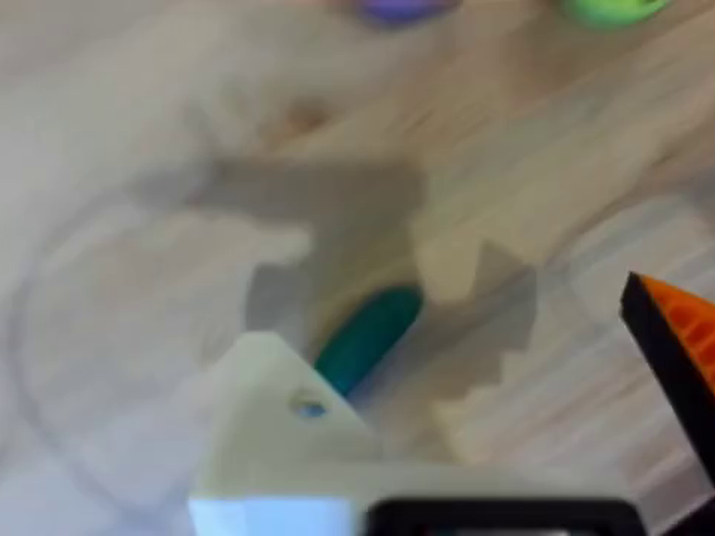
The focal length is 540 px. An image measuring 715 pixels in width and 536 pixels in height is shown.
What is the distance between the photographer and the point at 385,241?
0.342 meters

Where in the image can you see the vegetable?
(367, 335)

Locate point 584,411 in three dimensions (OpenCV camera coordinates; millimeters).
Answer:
(158, 100, 370)

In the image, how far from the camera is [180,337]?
1.076 feet

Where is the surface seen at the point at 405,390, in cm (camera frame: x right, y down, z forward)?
(3.2, 8.0, 35.1)

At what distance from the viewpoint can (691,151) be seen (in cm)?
37.0

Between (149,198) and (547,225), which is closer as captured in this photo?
(149,198)

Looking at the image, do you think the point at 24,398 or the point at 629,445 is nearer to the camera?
the point at 24,398

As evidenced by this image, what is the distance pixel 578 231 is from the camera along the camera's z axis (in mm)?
362

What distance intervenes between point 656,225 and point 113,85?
35.8cm

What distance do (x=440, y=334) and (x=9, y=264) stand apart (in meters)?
0.257

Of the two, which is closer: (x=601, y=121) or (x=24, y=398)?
(x=24, y=398)

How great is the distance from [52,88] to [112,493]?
0.775 ft

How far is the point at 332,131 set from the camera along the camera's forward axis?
0.333m

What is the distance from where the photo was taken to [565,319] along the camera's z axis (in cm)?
36.4

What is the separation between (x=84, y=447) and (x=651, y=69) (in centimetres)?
43.3

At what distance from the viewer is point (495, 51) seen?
1.125ft

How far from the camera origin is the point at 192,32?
1.039 feet
